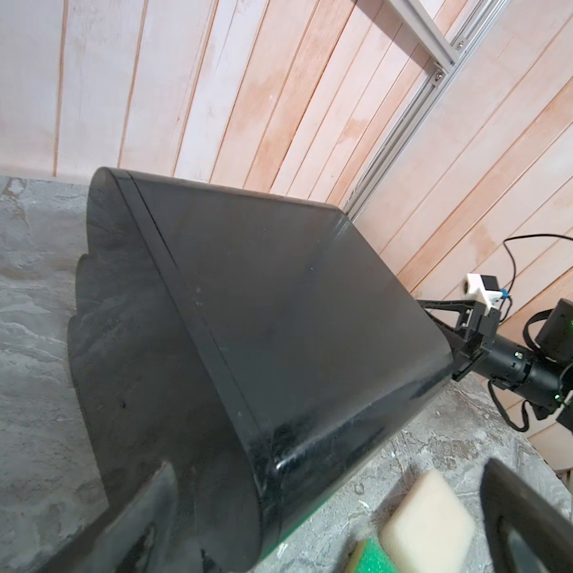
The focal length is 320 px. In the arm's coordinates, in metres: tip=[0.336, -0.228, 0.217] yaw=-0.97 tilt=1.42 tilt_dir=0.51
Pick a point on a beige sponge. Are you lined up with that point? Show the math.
Beige sponge: at (425, 538)
Where the gripper would land if lowered straight down: (280, 515)
Gap right in the picture ≈ 0.219 m
Gap up in the picture ≈ 0.070 m, ignoring height (the point only appears below the landing spot because of the viewpoint)
Picture right, in the arm's axes = (cos(yaw), sin(yaw)) = (cos(-0.97), sin(-0.97)) = (0.565, -0.825)
Picture up, in the arm's axes = (-sin(yaw), cos(yaw)) = (0.825, 0.565)
Move = gap right · picture right + gap up · picture up = 0.219 · (0.565, -0.825) + 0.070 · (0.825, 0.565) = (0.181, -0.141) m
Target = tip + move = (0.336, -0.228) + (0.181, -0.141) = (0.517, -0.369) m
Distance to move = √(0.181² + (-0.141)²) = 0.229 m
Lined up (within 0.02 m)? 0.229 ≥ 0.02, so no
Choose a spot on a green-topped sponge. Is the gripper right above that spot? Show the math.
Green-topped sponge: at (374, 554)
Where the gripper would land if lowered straight down: (280, 515)
Gap right in the picture ≈ 0.160 m
Gap up in the picture ≈ 0.051 m, ignoring height (the point only appears below the landing spot because of the viewpoint)
Picture right, in the arm's axes = (cos(yaw), sin(yaw)) = (cos(-0.97), sin(-0.97)) = (0.565, -0.825)
Picture up, in the arm's axes = (-sin(yaw), cos(yaw)) = (0.825, 0.565)
Move = gap right · picture right + gap up · picture up = 0.160 · (0.565, -0.825) + 0.051 · (0.825, 0.565) = (0.132, -0.103) m
Target = tip + move = (0.336, -0.228) + (0.132, -0.103) = (0.468, -0.331) m
Distance to move = √(0.132² + (-0.103)²) = 0.167 m
Lined up (within 0.02 m)? 0.167 ≥ 0.02, so no
